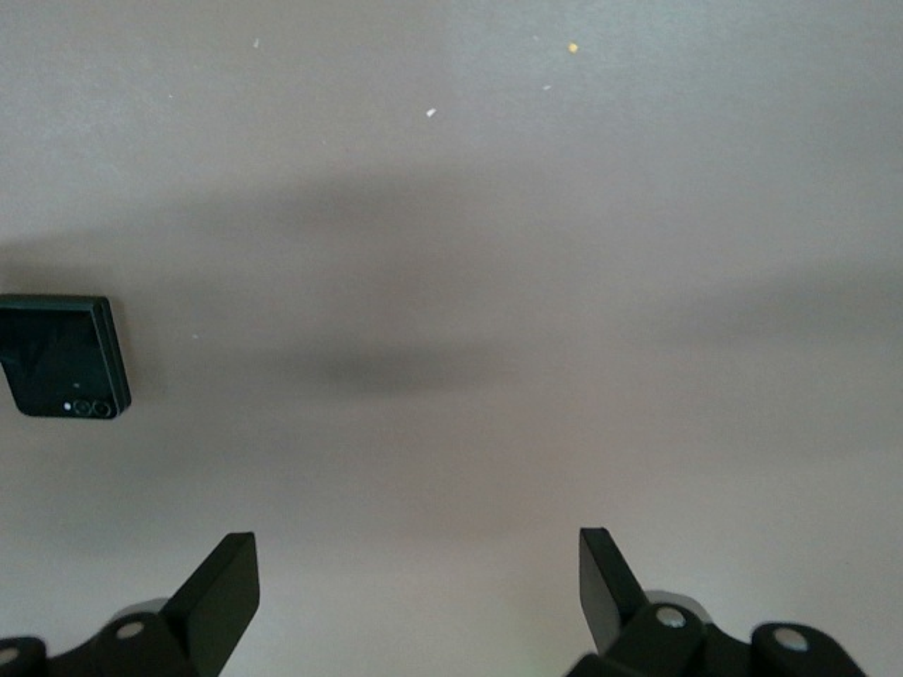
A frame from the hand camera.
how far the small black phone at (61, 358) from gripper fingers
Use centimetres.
31
